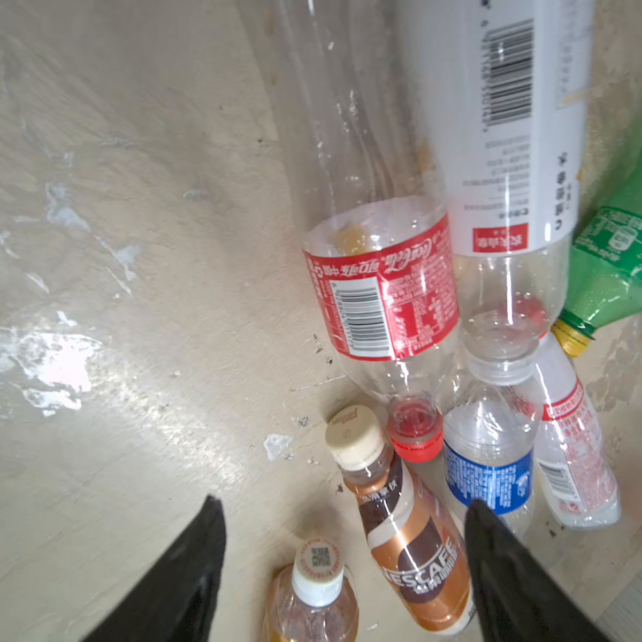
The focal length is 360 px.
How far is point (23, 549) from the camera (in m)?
0.168
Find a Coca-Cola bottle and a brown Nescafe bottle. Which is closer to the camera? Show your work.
Coca-Cola bottle: at (373, 223), depth ≈ 12.5 cm
Brown Nescafe bottle: at (415, 542), depth ≈ 20.9 cm
Comparison: 12.5 < 20.9
Closer: Coca-Cola bottle
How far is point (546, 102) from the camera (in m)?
0.123
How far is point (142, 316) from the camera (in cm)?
15.7
